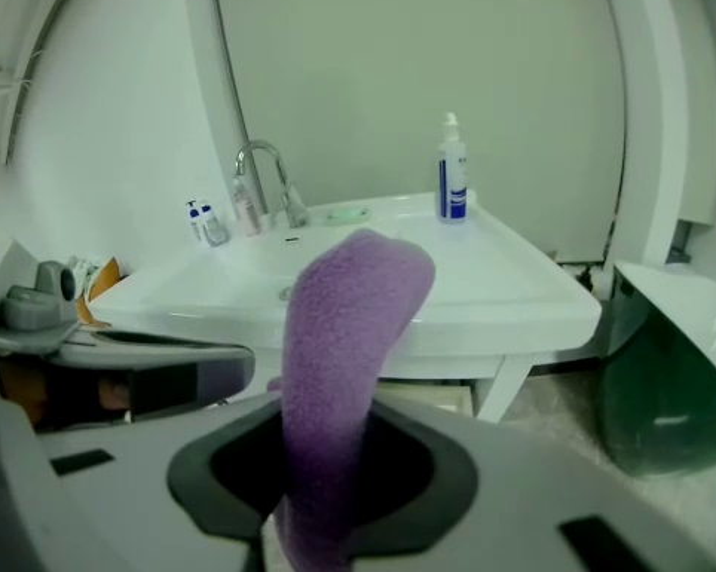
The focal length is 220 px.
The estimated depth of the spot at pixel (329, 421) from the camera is three inches.
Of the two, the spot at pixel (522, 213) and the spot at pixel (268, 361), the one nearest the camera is the spot at pixel (268, 361).
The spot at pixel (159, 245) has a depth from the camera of thirty-two inches.
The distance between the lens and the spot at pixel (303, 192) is thirty-two inches.
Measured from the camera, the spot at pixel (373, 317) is three inches away.
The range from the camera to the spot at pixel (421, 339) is nine inches.
